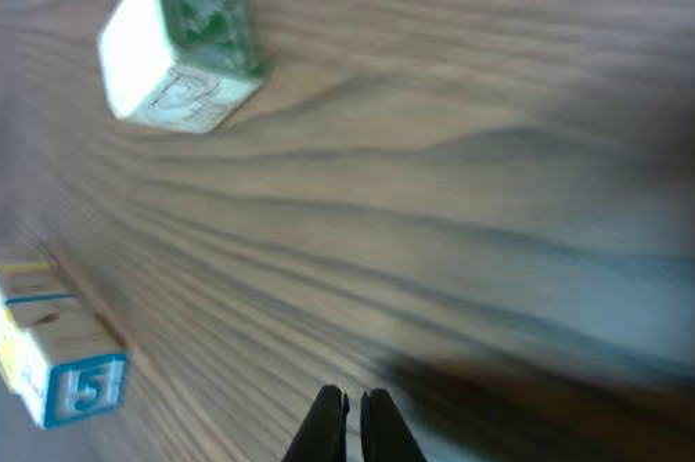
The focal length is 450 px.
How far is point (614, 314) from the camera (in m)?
0.079
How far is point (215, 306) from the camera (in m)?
0.151
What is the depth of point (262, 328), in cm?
13.7
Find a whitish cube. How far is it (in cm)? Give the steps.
Location: (183, 71)
Opposite edges: (101, 66), (260, 66)
Span in the image = 260 - 101 = 159 px
Actual span ~ 4.4 cm
Depth = focal length * actual span / span in the image = 450 * 4.4 / 159 = 12.5 cm
